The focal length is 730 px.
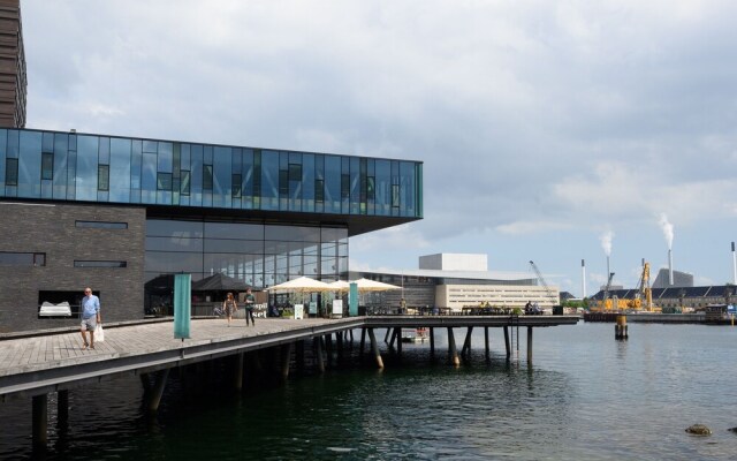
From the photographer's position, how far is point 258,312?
49.8 metres

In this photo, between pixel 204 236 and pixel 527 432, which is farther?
pixel 204 236

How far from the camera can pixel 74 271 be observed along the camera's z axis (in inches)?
1831

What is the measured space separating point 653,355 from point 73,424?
5523cm

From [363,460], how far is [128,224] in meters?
33.0

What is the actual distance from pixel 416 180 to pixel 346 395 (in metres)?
30.2

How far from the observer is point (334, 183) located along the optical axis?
190ft

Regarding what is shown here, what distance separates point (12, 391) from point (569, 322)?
4277cm

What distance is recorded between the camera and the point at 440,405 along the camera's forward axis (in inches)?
1230

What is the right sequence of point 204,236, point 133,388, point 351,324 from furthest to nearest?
1. point 204,236
2. point 351,324
3. point 133,388

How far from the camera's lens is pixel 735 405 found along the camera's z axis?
1303 inches

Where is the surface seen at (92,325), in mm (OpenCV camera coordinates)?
(-8176, 2816, 21547)

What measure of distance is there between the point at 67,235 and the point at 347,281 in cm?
2141

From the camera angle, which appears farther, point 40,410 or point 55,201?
point 55,201

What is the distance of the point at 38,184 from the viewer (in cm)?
4962

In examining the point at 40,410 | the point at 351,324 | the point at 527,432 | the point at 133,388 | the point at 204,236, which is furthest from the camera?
the point at 204,236

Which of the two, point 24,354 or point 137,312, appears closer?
point 24,354

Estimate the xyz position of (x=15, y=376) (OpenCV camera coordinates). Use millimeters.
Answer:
(-7784, 3213, 16031)

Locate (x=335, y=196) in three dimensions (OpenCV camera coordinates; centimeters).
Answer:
(-261, -270, 5784)

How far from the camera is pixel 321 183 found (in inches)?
2269

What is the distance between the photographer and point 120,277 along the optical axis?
47812 millimetres

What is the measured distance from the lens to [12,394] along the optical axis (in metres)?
16.0

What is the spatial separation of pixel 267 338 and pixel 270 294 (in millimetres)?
26986
